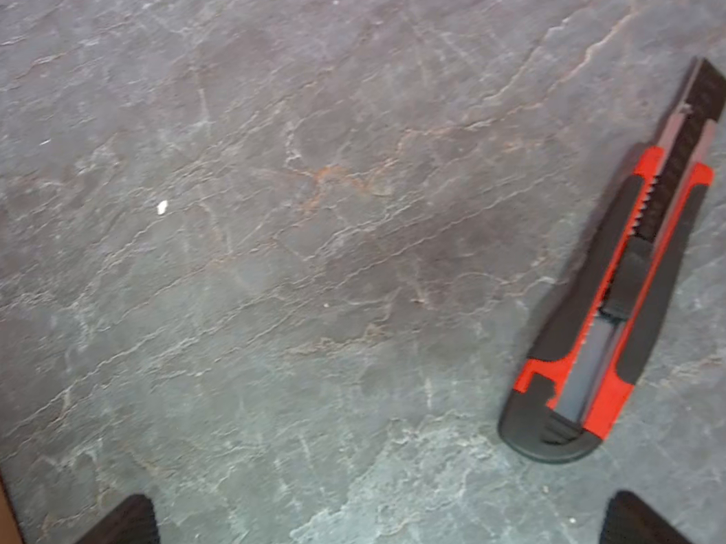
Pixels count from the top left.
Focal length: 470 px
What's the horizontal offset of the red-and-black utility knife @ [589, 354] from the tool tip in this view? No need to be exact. My estimate is 97 mm to the right.
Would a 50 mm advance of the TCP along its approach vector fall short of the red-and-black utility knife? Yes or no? Yes
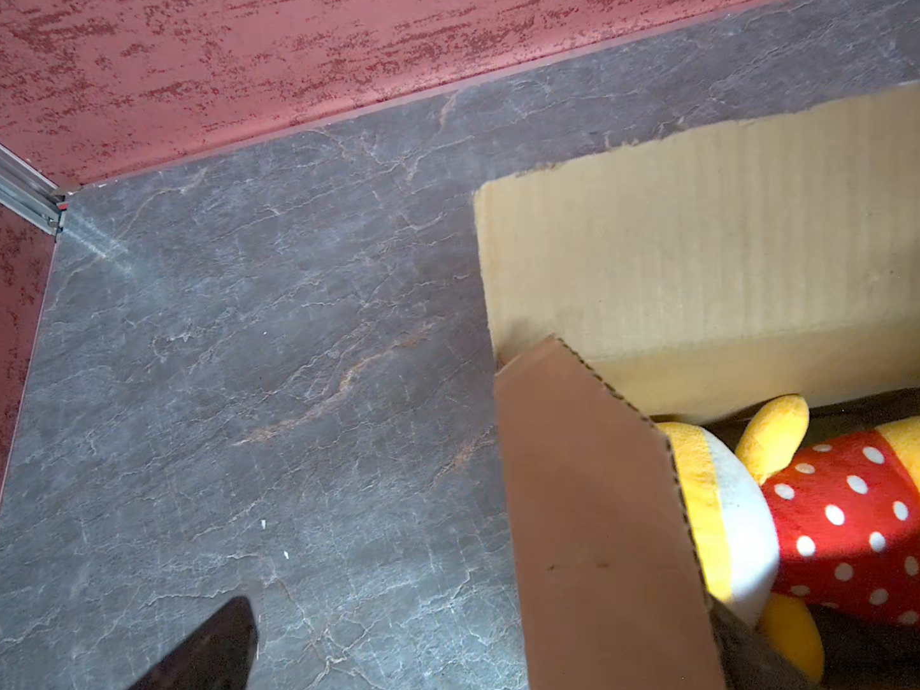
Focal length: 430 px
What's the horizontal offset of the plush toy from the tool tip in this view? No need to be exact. My estimate is 162 mm to the right.
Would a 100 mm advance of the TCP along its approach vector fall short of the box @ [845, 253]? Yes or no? No
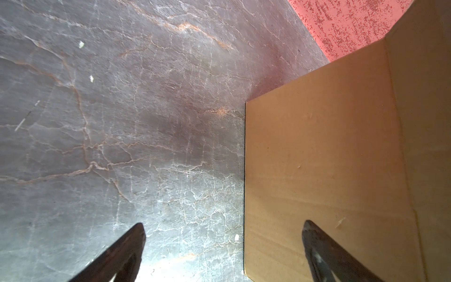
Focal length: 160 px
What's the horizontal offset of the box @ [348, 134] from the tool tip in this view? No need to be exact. My estimate is 108 mm to the right.
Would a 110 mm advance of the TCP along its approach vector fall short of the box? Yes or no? No
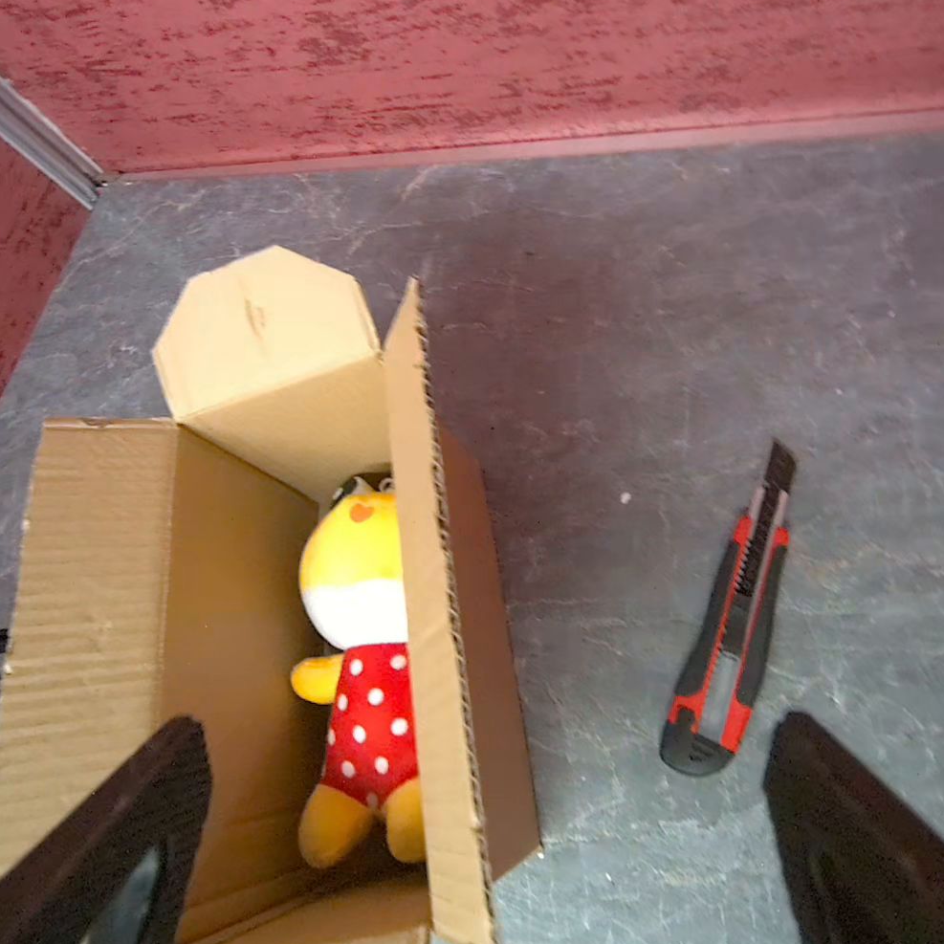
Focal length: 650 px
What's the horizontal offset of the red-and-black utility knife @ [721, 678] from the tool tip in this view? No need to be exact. My estimate is 140 mm to the right.
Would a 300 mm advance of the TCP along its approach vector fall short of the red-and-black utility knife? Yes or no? No
